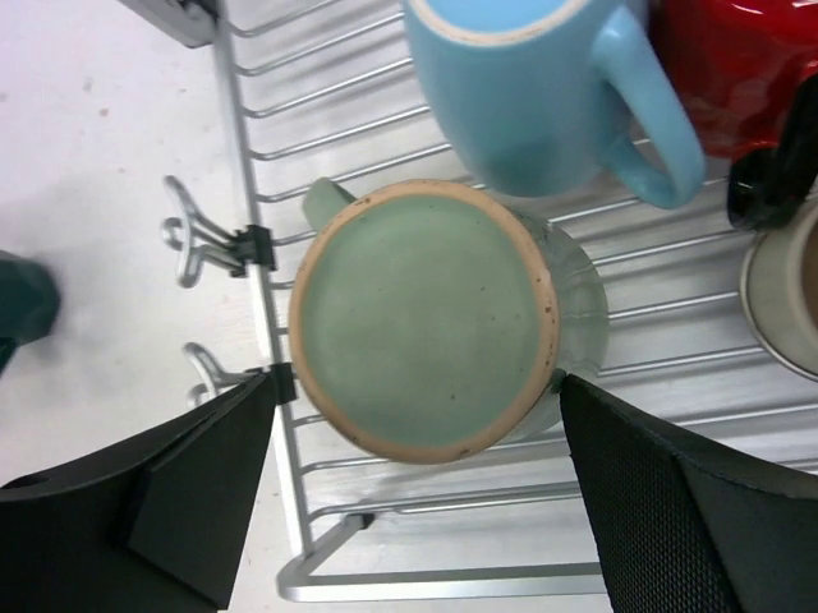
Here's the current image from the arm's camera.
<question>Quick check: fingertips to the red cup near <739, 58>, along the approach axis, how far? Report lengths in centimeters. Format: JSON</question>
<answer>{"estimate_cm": 6.3}</answer>
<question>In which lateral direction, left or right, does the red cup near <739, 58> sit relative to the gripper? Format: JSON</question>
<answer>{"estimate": "right"}</answer>
